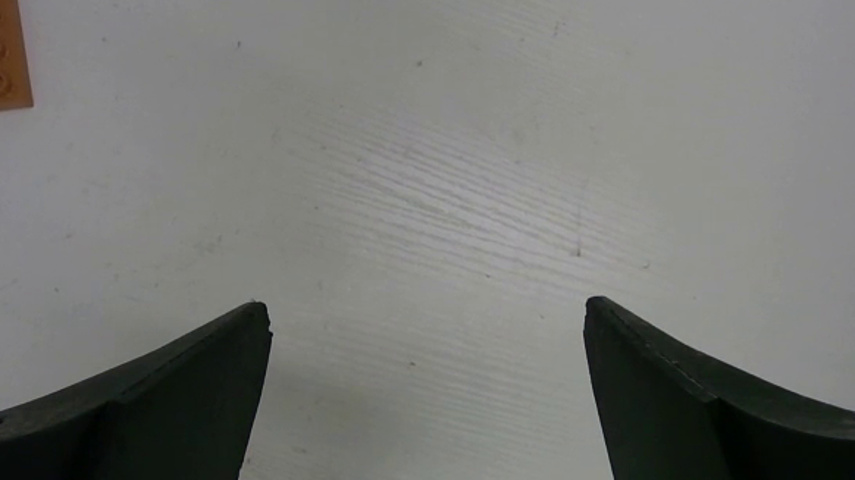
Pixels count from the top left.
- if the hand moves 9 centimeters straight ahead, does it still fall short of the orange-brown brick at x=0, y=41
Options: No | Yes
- Yes
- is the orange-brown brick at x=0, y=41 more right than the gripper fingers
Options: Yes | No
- No
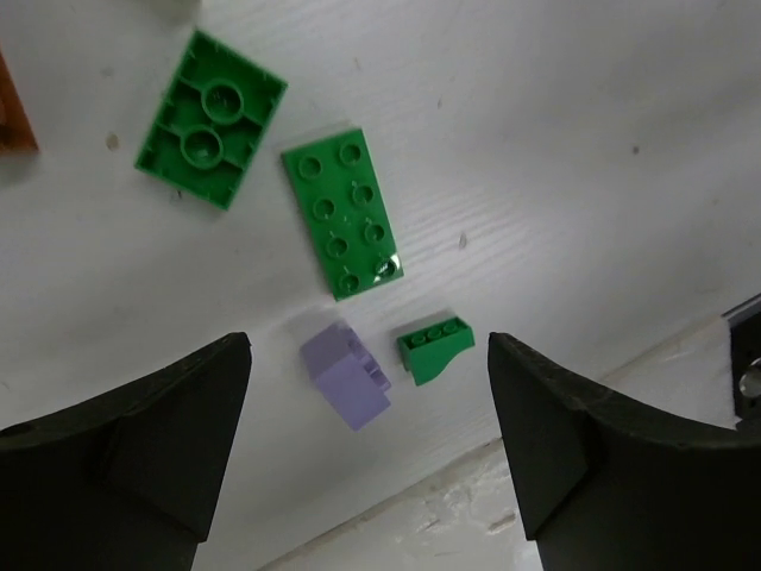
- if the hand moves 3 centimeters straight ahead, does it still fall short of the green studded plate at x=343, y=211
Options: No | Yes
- Yes
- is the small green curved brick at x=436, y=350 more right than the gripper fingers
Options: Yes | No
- Yes
